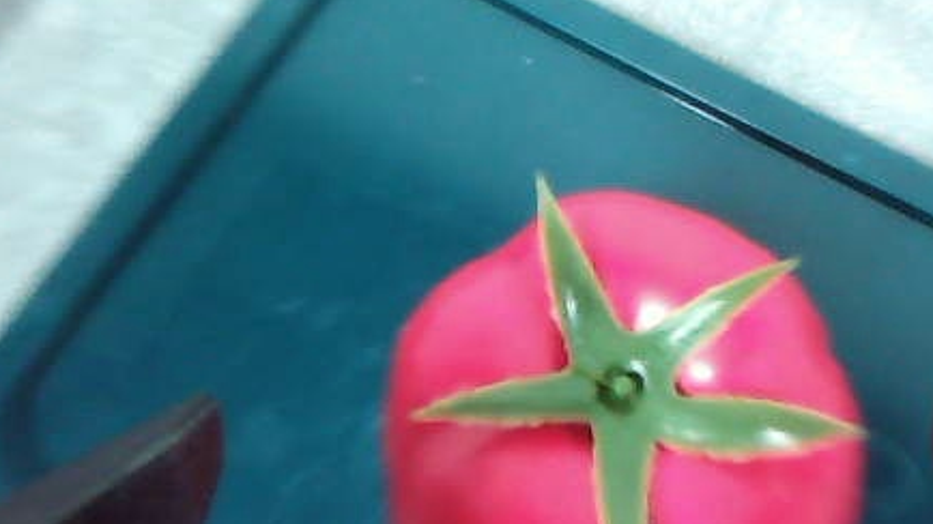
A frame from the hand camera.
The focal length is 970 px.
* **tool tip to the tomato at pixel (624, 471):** 1 centimeter
